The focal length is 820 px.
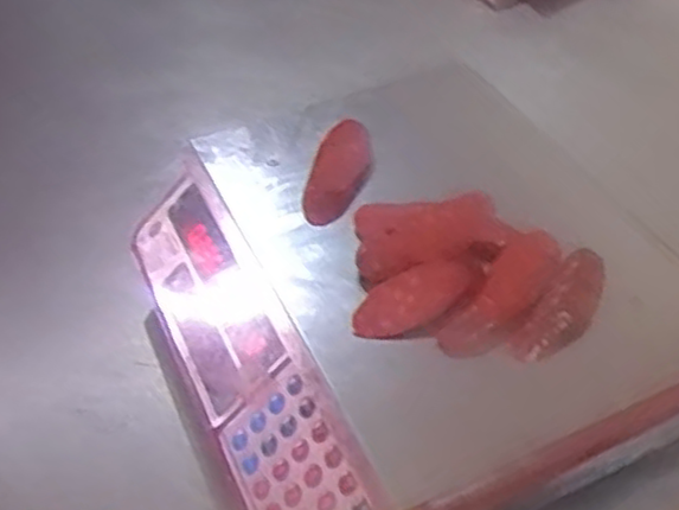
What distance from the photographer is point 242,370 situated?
0.56m

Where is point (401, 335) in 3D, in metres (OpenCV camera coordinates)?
(0.038, 0.050, 0.509)

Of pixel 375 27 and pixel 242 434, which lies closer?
pixel 242 434

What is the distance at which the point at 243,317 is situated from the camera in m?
0.57

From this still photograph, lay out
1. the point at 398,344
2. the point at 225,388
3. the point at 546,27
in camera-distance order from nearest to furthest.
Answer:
the point at 398,344, the point at 225,388, the point at 546,27

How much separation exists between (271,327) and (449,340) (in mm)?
122

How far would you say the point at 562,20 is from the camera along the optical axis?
3.279 ft

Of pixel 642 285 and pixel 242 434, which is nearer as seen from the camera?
pixel 242 434

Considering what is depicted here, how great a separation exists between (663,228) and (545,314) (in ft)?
2.10

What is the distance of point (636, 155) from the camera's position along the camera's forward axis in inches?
40.59

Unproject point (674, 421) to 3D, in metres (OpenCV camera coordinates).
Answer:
(0.211, 0.105, 0.518)

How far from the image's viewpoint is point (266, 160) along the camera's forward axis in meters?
0.64

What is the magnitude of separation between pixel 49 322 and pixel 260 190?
0.32 meters

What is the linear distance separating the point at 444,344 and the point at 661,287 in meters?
0.65

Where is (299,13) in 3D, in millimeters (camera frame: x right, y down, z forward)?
(-52, -313, 1065)

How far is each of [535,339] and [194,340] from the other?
0.24 m

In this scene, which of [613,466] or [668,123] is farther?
[668,123]

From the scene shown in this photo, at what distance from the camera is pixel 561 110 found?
3.373ft

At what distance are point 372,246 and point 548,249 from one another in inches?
4.46

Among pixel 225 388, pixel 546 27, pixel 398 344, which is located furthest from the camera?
pixel 546 27

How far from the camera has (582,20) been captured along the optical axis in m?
1.00

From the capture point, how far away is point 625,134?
3.351 feet

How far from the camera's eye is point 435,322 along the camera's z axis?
51.0cm
